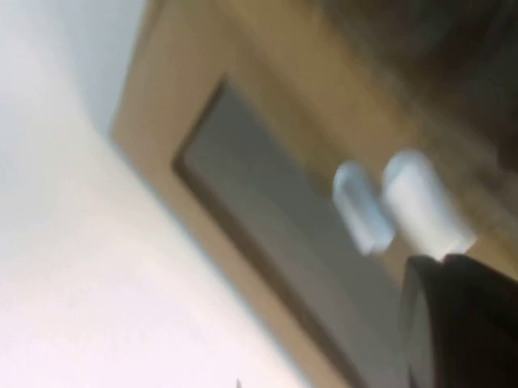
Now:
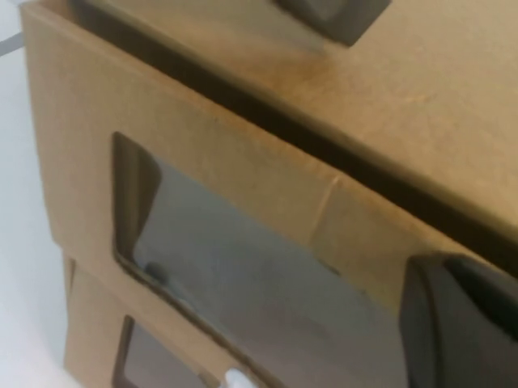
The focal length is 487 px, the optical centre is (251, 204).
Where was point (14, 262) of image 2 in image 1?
[42, 14]
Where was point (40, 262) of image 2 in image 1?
[70, 23]
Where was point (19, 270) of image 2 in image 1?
[46, 25]
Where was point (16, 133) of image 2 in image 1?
out of view
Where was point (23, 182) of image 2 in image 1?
out of view
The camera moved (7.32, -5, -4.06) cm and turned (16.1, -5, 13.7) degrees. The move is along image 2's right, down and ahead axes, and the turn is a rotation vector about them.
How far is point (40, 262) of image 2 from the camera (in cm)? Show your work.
Same point in image 1: (70, 23)
Lens distortion: small
Without the rotation = (70, 23) rotated by (-16.1, 5, -13.7) degrees = (105, 208)
Disparity in x = 105 - 40 = 65 px
Pixels from centre = 105 - 251 = -146 px
Depth = (focal length * move right - pixels from centre * move ahead) / disparity = (487 * 7.32 - (-146) * (-4.06)) / 65 = (3564.84 - 592.76) / 65 = 2972.08 / 65 = 45.7 cm
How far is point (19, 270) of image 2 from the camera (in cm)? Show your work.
Same point in image 1: (46, 25)
Lens distortion: small
Without the rotation = (46, 25) rotated by (-16.1, 5, -13.7) degrees = (85, 215)
Disparity in x = 85 - 19 = 66 px
Pixels from centre = 85 - 251 = -166 px
Depth = (focal length * move right - pixels from centre * move ahead) / disparity = (487 * 7.32 - (-166) * (-4.06)) / 66 = (3564.84 - 673.96) / 66 = 2890.88 / 66 = 43.8 cm
